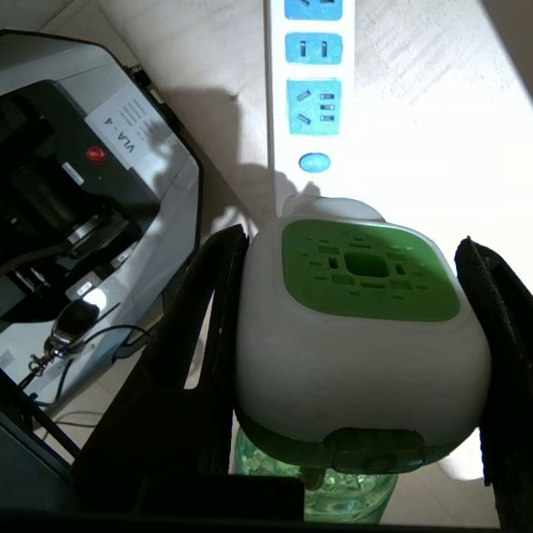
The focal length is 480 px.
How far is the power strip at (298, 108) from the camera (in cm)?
30.2
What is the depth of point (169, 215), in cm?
87.3
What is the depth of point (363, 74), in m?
0.327
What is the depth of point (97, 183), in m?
0.836
